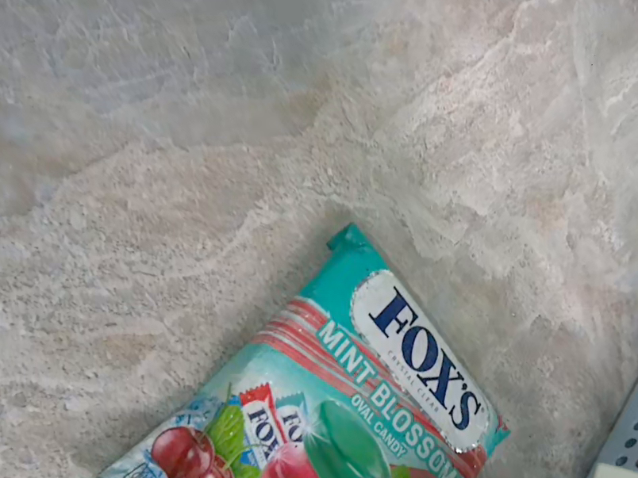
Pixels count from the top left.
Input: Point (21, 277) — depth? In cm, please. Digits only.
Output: 21.9
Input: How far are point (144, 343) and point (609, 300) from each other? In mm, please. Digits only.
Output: 299
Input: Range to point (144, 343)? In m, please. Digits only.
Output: 0.227
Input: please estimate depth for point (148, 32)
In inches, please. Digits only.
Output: 10.0
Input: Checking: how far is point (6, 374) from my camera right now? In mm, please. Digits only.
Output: 210
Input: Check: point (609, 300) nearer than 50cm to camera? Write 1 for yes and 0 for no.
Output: 1
